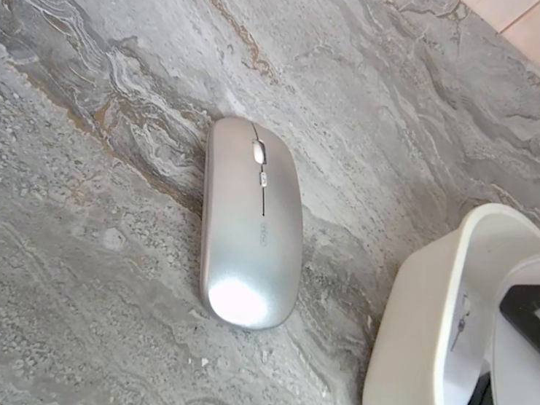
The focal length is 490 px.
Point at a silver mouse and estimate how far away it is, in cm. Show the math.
Position in the image: (251, 215)
Edge pixels: (249, 328), (255, 123)
Size in the image = √((255 − 249)² + (328 − 123)²) = 205 px
True size ≈ 10.5 cm
Distance = focal length × true size ÷ size in the image = 490 × 10.5 ÷ 205 = 25.1 cm
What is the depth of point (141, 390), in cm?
21.4
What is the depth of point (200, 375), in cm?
23.0
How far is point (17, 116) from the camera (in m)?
0.230
